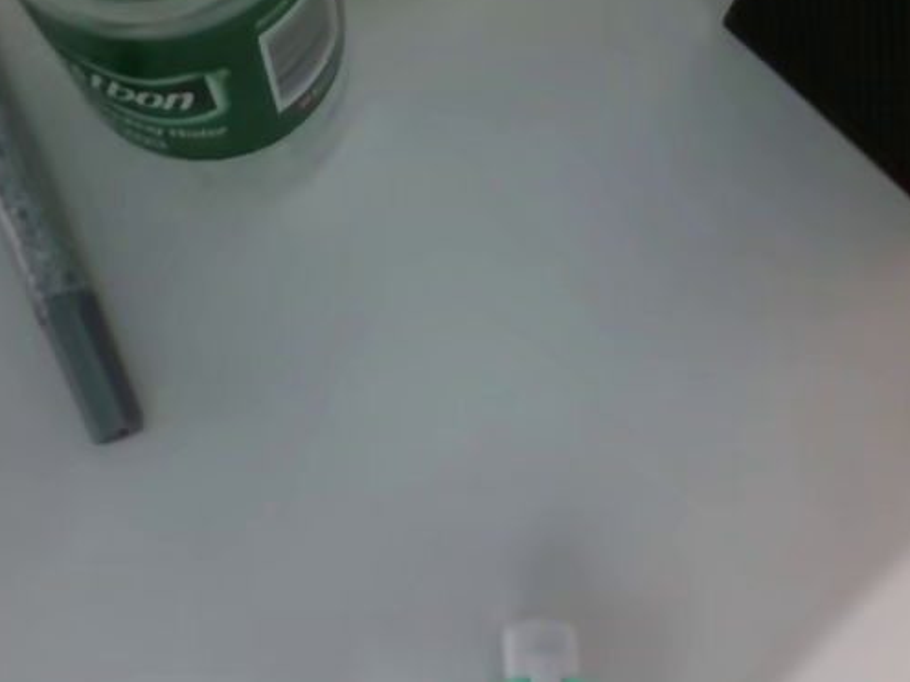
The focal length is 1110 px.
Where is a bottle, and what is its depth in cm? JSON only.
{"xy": [203, 45], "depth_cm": 18.0}
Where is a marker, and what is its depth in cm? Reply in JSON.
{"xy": [67, 309], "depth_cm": 24.0}
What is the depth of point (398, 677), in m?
0.235
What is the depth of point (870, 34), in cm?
22.0
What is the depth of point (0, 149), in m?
0.245
